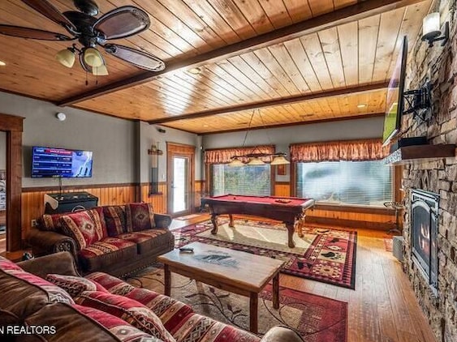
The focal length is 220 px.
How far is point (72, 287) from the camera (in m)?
1.214
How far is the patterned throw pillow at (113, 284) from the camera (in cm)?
172.7
